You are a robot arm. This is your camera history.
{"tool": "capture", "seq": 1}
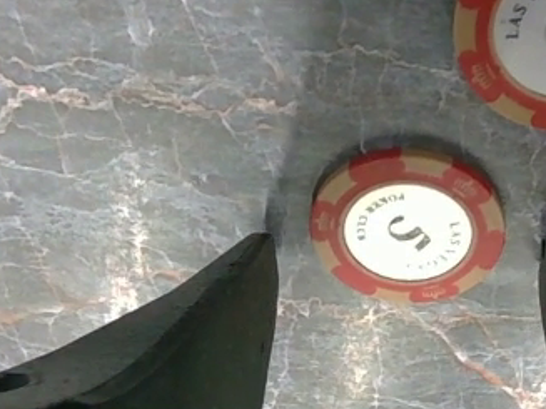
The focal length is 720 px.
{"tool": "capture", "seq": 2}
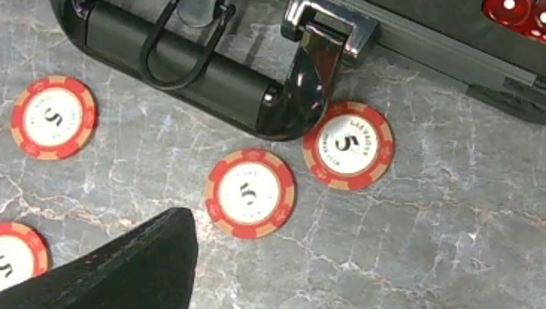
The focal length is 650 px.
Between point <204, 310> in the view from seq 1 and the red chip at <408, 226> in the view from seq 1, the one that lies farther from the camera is the red chip at <408, 226> in the view from seq 1.
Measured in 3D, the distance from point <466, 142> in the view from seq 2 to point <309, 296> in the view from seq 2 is 10 centimetres.
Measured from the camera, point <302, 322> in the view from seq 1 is 17 centimetres away.
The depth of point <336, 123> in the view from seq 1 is 14 centimetres.
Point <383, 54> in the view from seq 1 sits 12 centimetres from the camera.
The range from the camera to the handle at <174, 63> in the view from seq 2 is 29 centimetres.
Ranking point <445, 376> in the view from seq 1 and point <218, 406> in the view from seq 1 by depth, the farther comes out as point <445, 376> in the view from seq 1.
